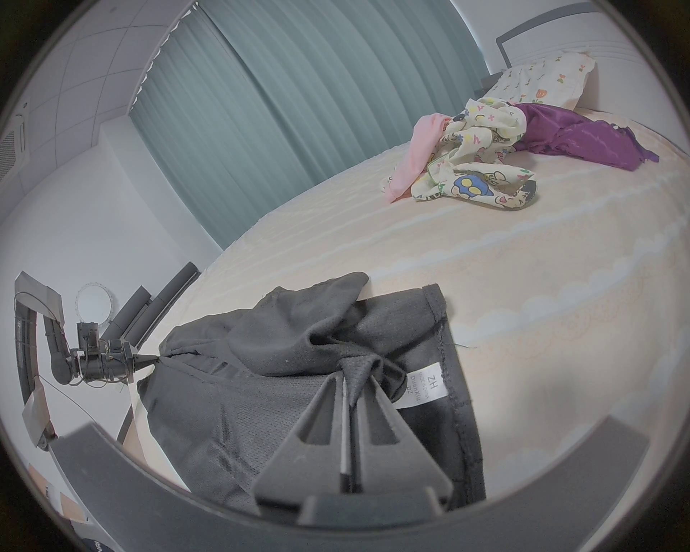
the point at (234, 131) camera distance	49.2 inches
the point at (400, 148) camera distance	30.6 inches
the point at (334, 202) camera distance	19.0 inches
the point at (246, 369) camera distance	5.7 inches
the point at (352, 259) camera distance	8.6 inches
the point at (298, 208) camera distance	28.1 inches
